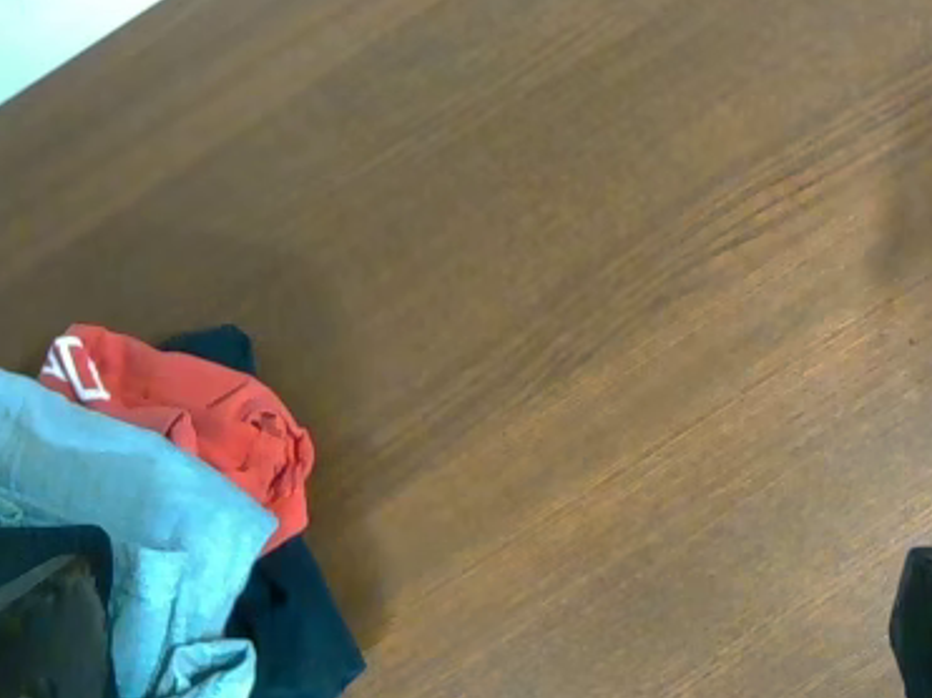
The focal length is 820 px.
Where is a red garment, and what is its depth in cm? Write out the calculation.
Location: (169, 392)
Endpoints: (76, 326), (302, 496)
Size in pixels = sqrt((302 - 76)^2 + (496 - 326)^2) = 283 px
Physical size: about 16.2 cm
Distance from the camera = focal length * physical size / size in pixels = 820 * 16.2 / 283 = 46.9 cm
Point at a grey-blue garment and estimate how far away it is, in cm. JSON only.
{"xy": [69, 468], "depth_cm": 35.6}
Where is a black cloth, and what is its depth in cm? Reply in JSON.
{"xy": [287, 618], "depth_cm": 39.2}
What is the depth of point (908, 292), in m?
0.44
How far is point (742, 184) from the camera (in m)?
0.47
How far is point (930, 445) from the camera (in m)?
0.41
